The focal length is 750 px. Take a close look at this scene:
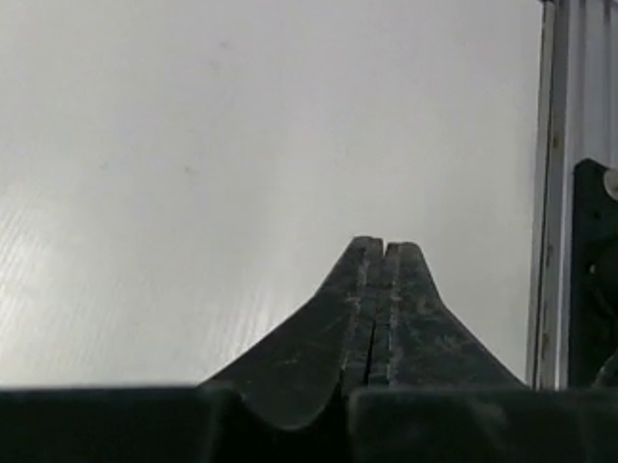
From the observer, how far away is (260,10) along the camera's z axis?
486 mm

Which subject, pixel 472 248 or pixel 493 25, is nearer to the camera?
pixel 472 248

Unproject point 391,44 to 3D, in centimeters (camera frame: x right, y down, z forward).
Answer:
(6.0, -13.5, 52.7)

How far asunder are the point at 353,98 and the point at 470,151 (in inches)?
3.74

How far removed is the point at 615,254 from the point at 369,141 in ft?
0.607

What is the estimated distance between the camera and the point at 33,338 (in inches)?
14.23

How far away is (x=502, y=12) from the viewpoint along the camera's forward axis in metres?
0.596

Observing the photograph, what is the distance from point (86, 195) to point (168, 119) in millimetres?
66

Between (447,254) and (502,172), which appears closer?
(447,254)

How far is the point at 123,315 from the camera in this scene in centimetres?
38.2

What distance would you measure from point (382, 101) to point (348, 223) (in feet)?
0.324

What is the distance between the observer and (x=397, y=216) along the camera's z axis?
47.3cm

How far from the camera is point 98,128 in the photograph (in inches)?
16.17

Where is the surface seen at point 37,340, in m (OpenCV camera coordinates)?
(-0.122, 0.048, 0.362)

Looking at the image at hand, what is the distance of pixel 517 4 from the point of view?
609mm

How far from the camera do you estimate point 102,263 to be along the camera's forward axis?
386 millimetres
